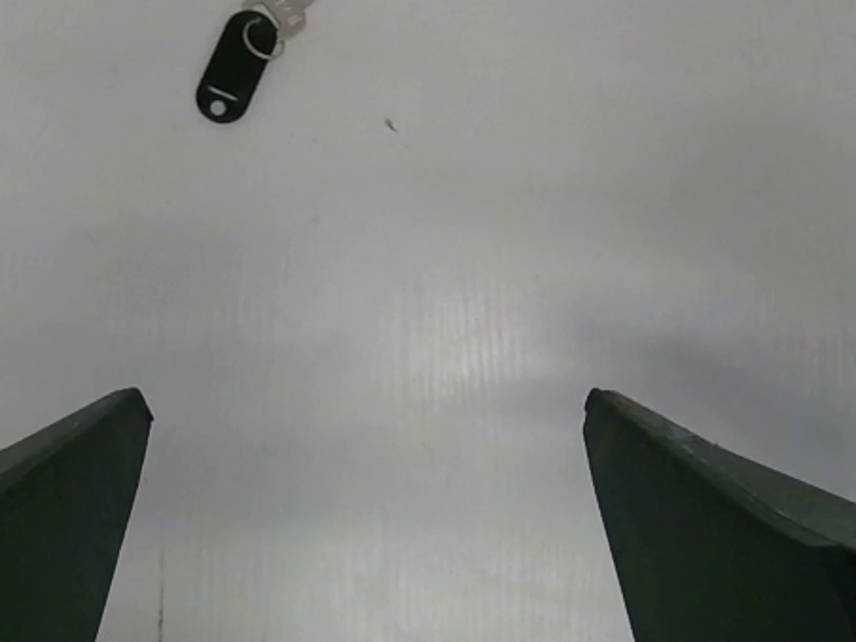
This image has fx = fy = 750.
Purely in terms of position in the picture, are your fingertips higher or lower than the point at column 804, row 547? Higher
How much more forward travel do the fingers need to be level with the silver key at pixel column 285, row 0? 213 mm
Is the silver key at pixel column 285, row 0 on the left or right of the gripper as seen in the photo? Left
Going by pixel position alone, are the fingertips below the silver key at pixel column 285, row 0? Yes
